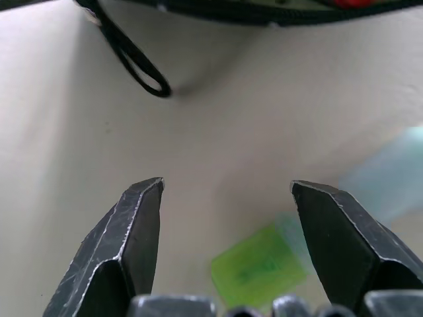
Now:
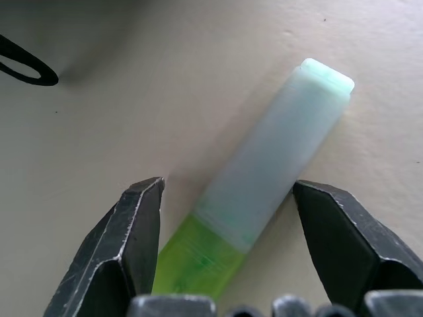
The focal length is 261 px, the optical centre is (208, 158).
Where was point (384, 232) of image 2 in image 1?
on the gripper
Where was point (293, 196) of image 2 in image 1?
on the gripper
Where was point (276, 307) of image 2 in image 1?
on the gripper
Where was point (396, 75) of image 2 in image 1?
out of view
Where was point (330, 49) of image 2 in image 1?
out of view
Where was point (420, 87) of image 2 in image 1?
out of view
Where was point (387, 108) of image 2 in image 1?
out of view
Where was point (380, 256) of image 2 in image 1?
on the gripper
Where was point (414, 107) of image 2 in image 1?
out of view
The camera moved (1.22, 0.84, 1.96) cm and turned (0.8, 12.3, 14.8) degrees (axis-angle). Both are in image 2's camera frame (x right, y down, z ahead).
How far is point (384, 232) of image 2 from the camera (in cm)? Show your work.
Same point in image 1: it moves with the camera, so can't triangulate
Depth ≈ 6.2 cm
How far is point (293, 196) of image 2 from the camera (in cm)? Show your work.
Same point in image 1: it moves with the camera, so can't triangulate
Depth ≈ 10.2 cm
